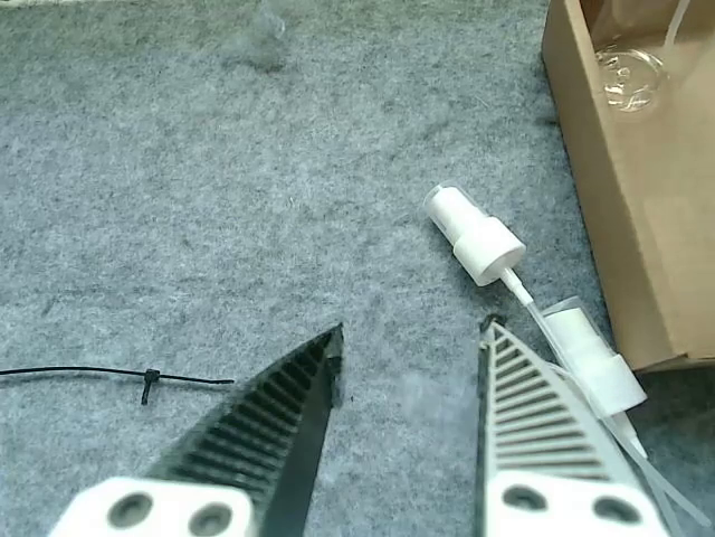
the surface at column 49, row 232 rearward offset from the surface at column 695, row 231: 3.8 cm.
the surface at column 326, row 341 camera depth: 12.8 cm.
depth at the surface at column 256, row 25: 25.9 cm.
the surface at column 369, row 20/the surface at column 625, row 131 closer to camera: The surface at column 625, row 131.
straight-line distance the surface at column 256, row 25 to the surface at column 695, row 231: 22.2 cm.
